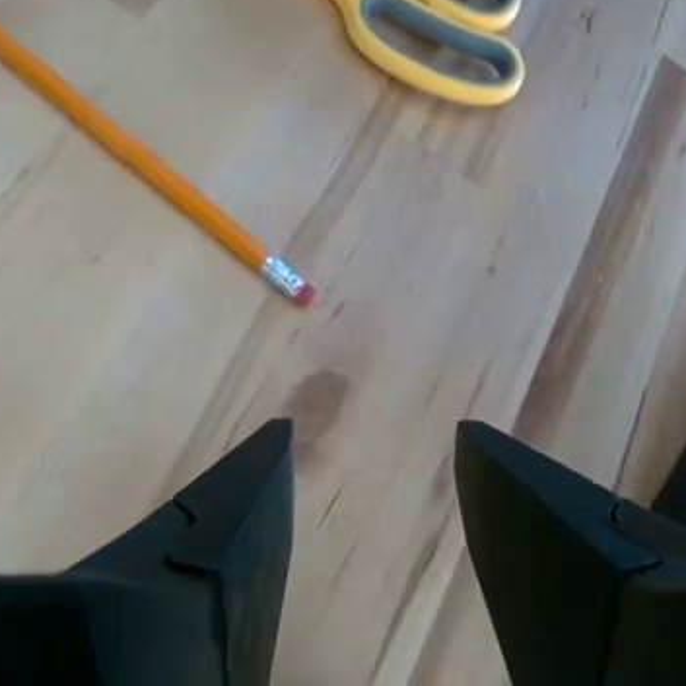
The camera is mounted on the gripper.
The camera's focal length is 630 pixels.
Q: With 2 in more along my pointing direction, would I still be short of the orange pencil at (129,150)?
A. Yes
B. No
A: A
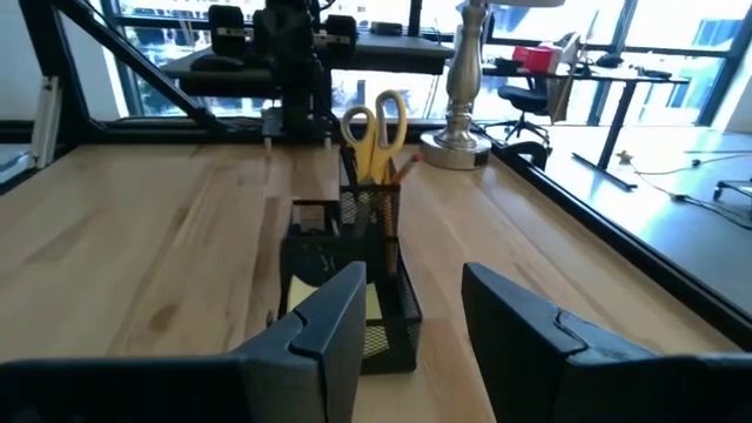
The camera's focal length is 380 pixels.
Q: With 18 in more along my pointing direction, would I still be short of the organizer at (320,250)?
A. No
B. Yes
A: A
